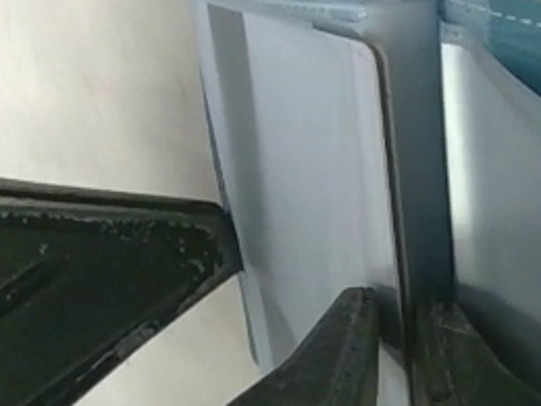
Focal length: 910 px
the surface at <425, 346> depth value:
12.7 cm
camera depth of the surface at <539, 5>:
11.4 cm
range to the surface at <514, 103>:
11.7 cm
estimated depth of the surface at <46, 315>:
18.7 cm
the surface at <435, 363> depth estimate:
11.0 cm
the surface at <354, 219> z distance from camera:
14.6 cm
